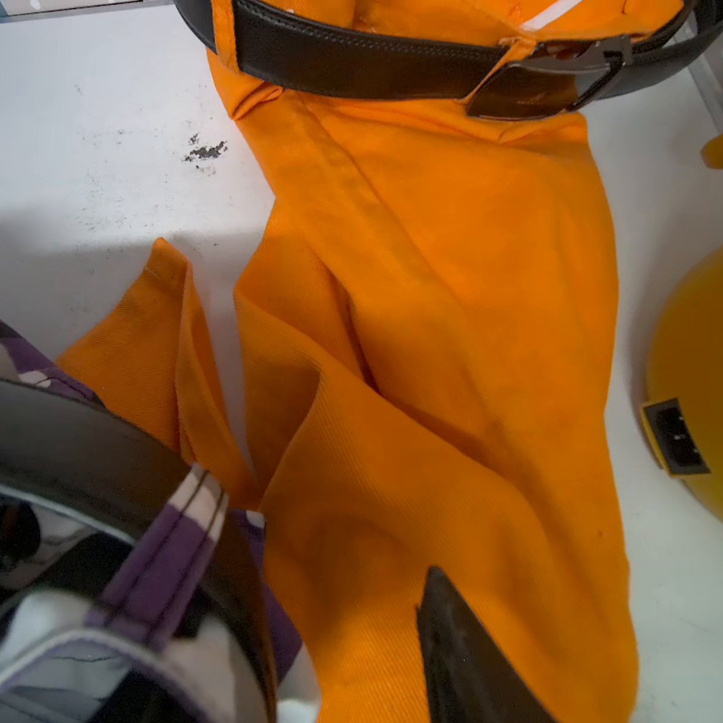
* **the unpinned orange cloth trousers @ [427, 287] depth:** 18 cm.
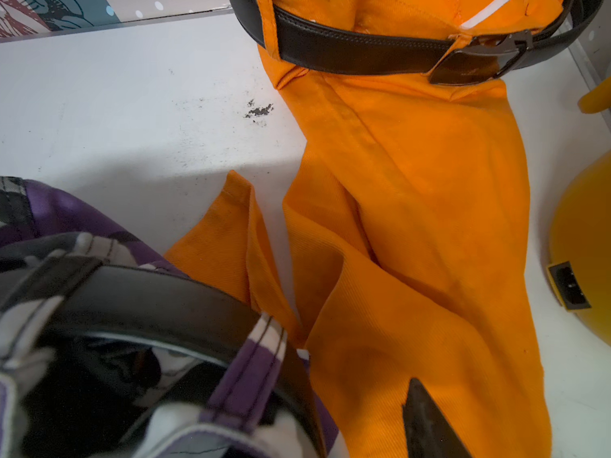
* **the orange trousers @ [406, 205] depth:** 18 cm.
